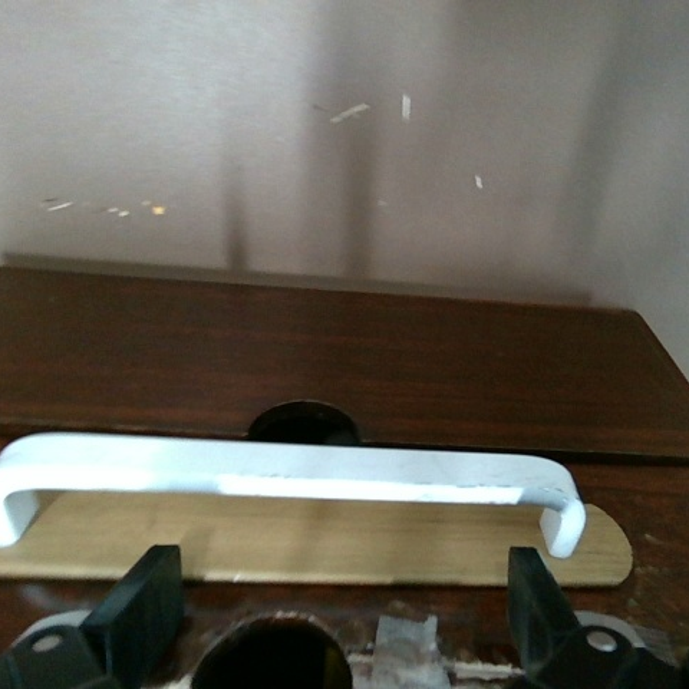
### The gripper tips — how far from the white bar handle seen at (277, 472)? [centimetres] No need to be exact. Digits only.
4

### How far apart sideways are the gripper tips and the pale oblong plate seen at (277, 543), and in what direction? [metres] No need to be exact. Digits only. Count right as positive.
-0.02

